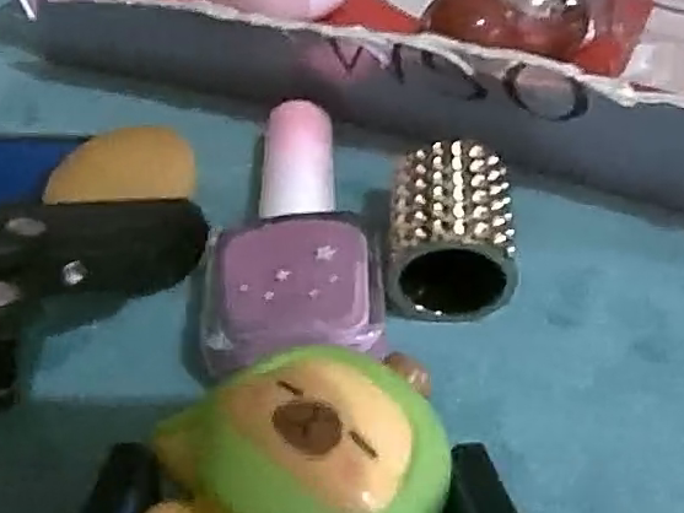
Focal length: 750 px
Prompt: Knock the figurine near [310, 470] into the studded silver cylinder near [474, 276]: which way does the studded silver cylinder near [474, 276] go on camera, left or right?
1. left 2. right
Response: 2

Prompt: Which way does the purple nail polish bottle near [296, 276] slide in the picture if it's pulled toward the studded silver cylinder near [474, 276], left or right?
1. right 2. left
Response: 1

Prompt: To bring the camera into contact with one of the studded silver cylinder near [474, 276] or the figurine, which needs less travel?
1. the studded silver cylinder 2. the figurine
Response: 2

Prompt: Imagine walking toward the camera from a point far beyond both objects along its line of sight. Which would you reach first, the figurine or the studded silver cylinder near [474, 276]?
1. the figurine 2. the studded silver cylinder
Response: 2

